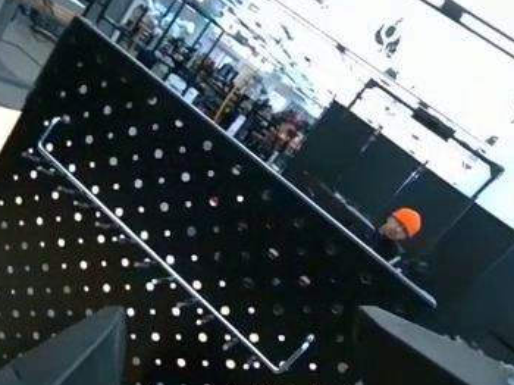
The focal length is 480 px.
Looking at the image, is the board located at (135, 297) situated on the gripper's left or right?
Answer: left
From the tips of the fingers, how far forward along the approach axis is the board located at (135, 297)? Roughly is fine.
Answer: around 0.20 m
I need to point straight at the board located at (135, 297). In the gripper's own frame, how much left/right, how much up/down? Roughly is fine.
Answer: 0.05 m left, then 0.10 m down
